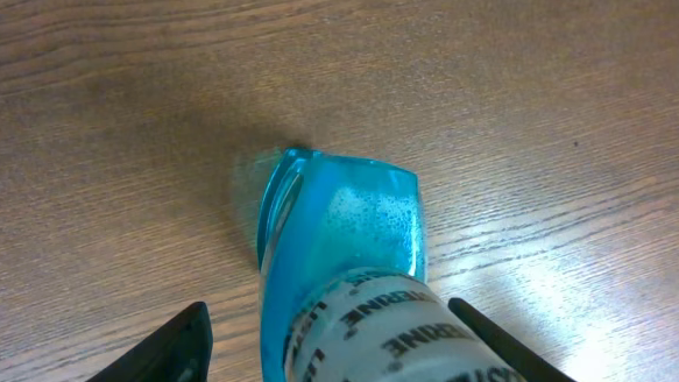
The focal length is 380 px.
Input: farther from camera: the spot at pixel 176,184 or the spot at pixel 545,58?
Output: Of the spot at pixel 176,184 and the spot at pixel 545,58, the more distant from the viewpoint is the spot at pixel 545,58.
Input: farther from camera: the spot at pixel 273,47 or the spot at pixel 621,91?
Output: Of the spot at pixel 273,47 and the spot at pixel 621,91, the more distant from the viewpoint is the spot at pixel 621,91.
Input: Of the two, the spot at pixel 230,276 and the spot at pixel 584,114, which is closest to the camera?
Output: Of the spot at pixel 230,276 and the spot at pixel 584,114, the camera is closer to the spot at pixel 230,276.
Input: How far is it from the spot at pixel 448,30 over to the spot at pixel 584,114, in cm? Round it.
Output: Measured in 3D, the distance from the spot at pixel 448,30 to the spot at pixel 584,114 is 11 centimeters.
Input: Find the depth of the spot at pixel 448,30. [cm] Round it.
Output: The image puts the spot at pixel 448,30 at a depth of 22 centimeters.
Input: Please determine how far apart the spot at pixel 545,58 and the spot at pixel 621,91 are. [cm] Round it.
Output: Going straight from the spot at pixel 545,58 to the spot at pixel 621,91 covers 6 centimeters.
